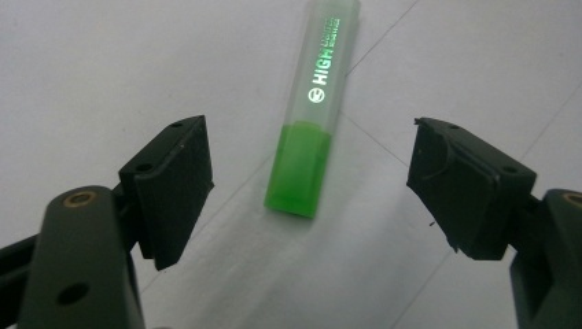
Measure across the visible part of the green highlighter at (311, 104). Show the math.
Physical span ≈ 2.4 cm
Edges: (290, 99), (338, 110)
Apparent span = √((338 − 290)² + (110 − 99)²) = 49 px
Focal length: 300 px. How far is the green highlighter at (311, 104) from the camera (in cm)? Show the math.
Depth = focal length × physical span / apparent span = 300 × 2.4 / 49 = 14.7 cm
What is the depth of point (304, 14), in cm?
16.5
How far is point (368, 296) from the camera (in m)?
0.132
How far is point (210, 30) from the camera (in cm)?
16.6
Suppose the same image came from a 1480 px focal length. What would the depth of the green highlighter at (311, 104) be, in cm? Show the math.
Depth = focal length × physical span / apparent span = 1480 × 2.4 / 49 = 72.5 cm
